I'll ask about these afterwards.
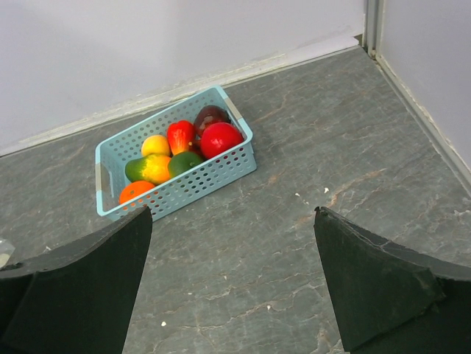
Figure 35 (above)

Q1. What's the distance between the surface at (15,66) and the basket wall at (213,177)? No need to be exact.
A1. 25 inches.

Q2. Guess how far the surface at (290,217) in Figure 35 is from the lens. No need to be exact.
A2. 18 inches.

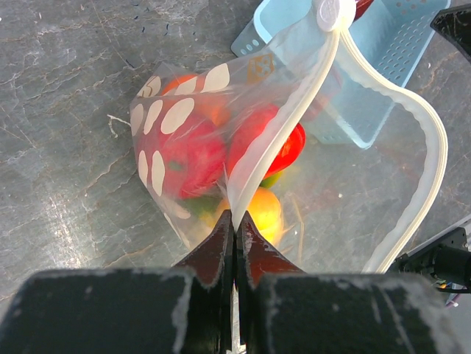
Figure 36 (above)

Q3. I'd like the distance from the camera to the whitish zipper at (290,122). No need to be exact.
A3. 5 inches.

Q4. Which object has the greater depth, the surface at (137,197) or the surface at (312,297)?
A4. The surface at (137,197).

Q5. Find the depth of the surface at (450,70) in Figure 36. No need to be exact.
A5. 22 inches.

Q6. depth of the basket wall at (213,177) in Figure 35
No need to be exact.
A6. 20 inches.

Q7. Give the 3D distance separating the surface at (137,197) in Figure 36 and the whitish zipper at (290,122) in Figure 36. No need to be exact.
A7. 10 inches.

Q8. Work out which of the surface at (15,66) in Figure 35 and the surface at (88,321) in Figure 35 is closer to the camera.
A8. The surface at (88,321) in Figure 35.

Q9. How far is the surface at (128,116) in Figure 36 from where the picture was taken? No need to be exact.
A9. 12 inches.

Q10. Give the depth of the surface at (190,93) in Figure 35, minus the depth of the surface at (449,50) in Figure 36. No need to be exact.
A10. 8 inches.

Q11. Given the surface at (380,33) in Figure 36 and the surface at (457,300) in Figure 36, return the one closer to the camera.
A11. The surface at (380,33) in Figure 36.

